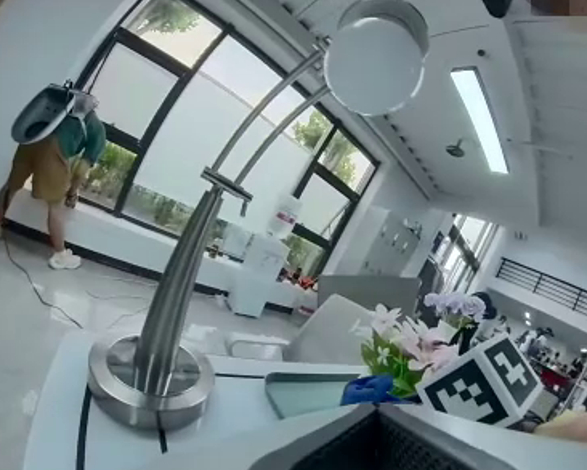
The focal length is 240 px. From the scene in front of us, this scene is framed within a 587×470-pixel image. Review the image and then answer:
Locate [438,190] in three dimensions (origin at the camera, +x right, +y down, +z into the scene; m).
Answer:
(2.507, -0.910, 3.840)

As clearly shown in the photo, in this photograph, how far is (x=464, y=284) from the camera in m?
3.980

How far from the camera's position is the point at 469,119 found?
2054 millimetres

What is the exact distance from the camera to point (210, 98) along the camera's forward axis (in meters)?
2.607

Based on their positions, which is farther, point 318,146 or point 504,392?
point 318,146

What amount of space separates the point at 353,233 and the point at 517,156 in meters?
2.294

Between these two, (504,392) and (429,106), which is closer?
(504,392)

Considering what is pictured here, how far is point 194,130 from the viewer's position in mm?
2620

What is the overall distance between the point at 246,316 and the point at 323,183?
2.030 meters

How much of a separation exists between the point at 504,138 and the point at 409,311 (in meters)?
2.668

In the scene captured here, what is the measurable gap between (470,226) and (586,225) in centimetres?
231.6

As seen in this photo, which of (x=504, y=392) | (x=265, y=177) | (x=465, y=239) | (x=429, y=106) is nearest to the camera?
(x=504, y=392)

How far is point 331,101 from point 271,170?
1.123 meters

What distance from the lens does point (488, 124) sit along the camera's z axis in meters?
1.513

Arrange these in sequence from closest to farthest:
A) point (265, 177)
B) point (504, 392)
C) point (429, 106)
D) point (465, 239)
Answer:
point (504, 392), point (429, 106), point (265, 177), point (465, 239)

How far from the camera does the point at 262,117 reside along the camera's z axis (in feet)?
9.523

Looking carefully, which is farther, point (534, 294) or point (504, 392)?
point (534, 294)

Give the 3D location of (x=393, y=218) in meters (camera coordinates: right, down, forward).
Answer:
(1.319, -0.252, 3.095)

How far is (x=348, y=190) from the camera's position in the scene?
11.884 ft

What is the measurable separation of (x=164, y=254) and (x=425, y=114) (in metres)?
3.168

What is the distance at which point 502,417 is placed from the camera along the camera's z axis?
0.091 m

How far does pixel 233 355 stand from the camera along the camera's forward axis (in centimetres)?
93.8

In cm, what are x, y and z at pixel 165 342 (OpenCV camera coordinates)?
(-14.8, 11.1, 25.6)
